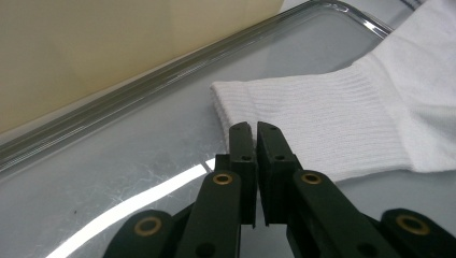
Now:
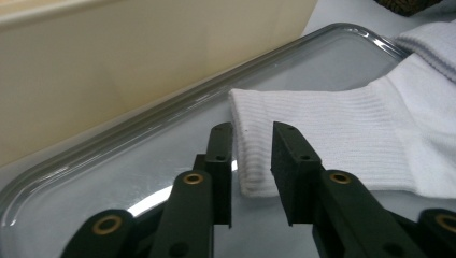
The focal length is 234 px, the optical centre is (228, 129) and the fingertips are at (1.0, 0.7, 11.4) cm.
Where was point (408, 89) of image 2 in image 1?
[396, 63]
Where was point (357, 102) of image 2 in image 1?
[345, 83]
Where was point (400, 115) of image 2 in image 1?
[388, 92]
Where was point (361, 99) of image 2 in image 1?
[348, 79]
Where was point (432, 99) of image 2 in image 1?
[421, 71]
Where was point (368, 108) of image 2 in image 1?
[356, 87]
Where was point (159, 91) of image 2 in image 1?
[123, 72]
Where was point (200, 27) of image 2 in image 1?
out of view
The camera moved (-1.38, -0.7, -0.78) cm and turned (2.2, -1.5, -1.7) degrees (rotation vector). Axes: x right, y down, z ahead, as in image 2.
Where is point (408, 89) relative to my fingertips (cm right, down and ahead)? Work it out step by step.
Match in image 1: (396, 63)
Lens distortion: small
Corrected for the turn = (396, 63) rotated by (-2.2, 1.5, 1.7) degrees = (406, 77)
Parallax in y = 77 - 89 = -12 px
Pixels from centre = 77 - 129 = -52 px
Depth = (focal length * move down - pixels from centre * move ahead) / parallax = (234 * (-0.7) - (-52) * (-0.78)) / (-12) = (-163.8 - 40.56) / (-12) = -204.36 / (-12) = 17.0 cm
Right of the camera = (x - centre x) * depth / focal length = (408 - 228) * 17.0 / 234 = 13.1 cm
Down from the camera = (y - centre y) * depth / focal length = (89 - 129) * 17.0 / 234 = -2.9 cm
Offset = (right, down, depth) - fingertips = (13.1, -2.9, 17.0) - (1.0, 0.7, 11.4) = (12.1, -3.6, 5.6) cm
Is that point where the fingertips would close? no
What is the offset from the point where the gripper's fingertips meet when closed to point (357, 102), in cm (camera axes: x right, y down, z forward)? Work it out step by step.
Match in image 1: (345, 83)
Lens distortion: small
Corrected for the turn = (345, 83) rotated by (-2.2, 1.5, 1.7) degrees = (353, 95)
Parallax in y = 95 - 102 = -7 px, too small to triangulate
Depth by eye ~ 15.6 cm
Right of the camera = (x - centre x) * depth / focal length = (357 - 228) * 15.6 / 234 = 8.6 cm
Down from the camera = (y - centre y) * depth / focal length = (102 - 129) * 15.6 / 234 = -1.8 cm
Offset = (right, down, depth) - fingertips = (8.6, -1.8, 15.6) - (1.0, 0.7, 11.4) = (7.6, -2.5, 4.2) cm
Is that point where the fingertips would close? no
